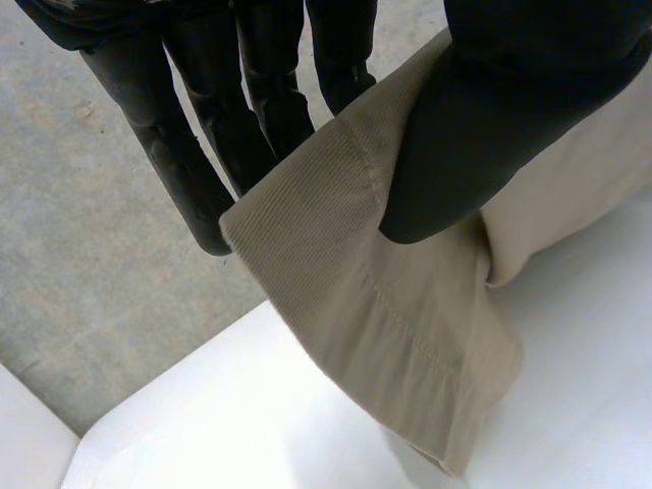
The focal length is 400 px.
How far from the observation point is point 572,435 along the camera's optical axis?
0.249 meters

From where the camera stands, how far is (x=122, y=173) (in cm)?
62.6

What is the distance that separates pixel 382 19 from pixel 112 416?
2.724 feet

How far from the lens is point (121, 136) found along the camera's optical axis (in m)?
0.617

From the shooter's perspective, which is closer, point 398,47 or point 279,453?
point 279,453

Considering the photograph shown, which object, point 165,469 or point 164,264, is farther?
point 164,264

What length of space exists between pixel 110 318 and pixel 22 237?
17.6cm

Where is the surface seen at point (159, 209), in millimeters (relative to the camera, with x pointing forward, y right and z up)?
(653, -274, 63)

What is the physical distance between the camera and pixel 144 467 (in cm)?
47.9

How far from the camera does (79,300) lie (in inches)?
25.04

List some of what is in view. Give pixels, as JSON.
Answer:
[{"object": "shorts", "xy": [387, 306]}]

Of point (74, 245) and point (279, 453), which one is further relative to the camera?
point (74, 245)

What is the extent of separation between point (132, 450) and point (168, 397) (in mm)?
90

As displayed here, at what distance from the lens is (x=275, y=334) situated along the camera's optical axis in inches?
23.54

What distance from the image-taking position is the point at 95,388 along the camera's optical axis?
0.665 meters

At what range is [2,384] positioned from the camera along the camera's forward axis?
587mm

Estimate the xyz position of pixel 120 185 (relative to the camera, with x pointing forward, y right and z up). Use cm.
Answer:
(62.8, -32.6, 9.8)

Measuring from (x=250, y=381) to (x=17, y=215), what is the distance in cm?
42.9
